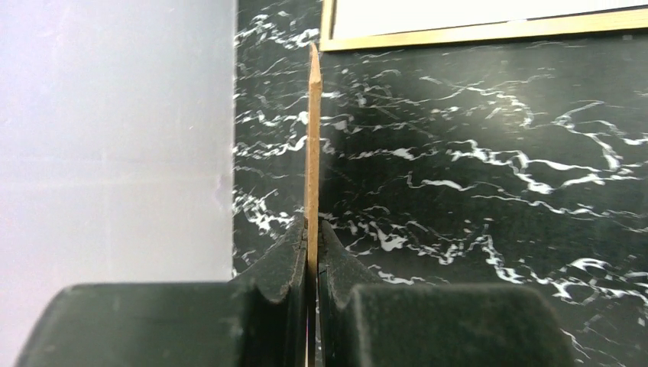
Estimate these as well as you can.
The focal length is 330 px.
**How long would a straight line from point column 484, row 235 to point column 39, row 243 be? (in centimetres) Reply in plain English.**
It's about 57.9 centimetres.

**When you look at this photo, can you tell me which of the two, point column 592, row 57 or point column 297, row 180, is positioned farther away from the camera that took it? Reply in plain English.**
Point column 297, row 180 is farther.

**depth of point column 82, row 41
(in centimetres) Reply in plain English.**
It's 45.8 centimetres away.

